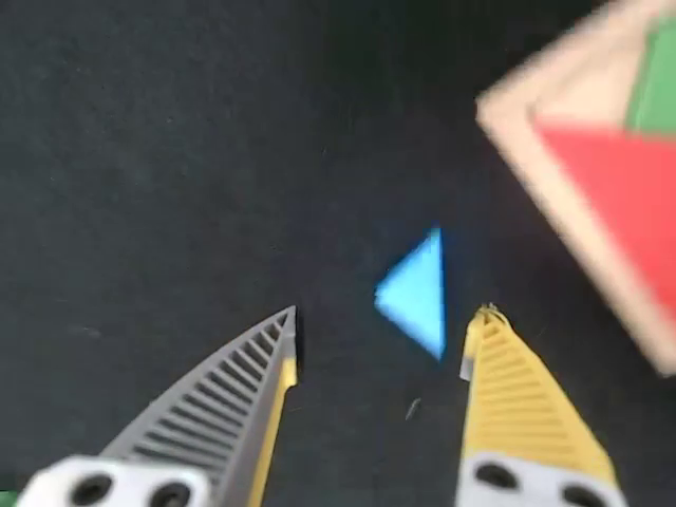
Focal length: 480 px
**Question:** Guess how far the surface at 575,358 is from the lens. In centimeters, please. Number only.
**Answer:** 18.9

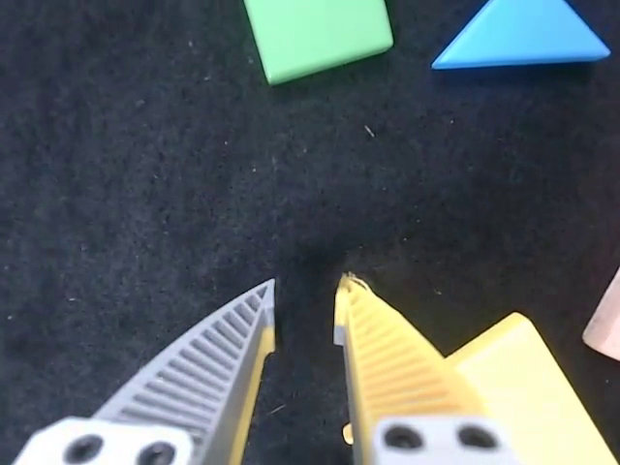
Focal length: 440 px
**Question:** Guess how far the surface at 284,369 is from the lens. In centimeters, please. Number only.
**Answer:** 15.0

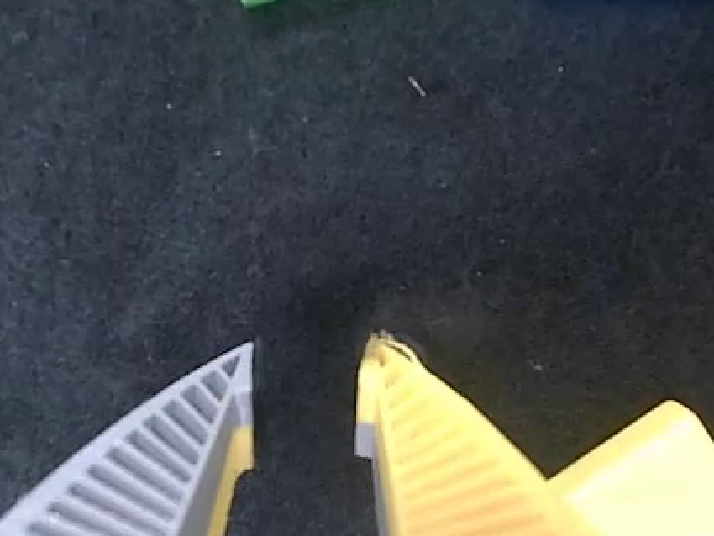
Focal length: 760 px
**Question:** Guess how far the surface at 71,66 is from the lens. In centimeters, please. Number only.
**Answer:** 13.8

